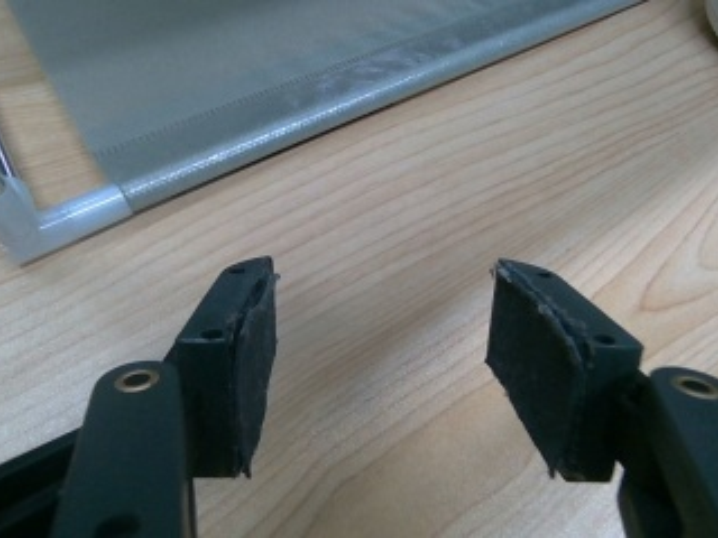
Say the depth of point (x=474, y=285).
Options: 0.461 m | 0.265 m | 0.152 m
0.152 m
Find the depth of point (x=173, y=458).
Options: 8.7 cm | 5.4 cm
5.4 cm
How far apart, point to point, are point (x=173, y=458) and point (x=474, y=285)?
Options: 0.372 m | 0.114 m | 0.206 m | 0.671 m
0.114 m
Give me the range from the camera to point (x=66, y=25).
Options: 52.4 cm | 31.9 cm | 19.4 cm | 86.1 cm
19.4 cm
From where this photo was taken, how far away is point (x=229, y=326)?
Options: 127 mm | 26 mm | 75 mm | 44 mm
75 mm
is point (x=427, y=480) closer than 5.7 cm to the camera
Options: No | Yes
No
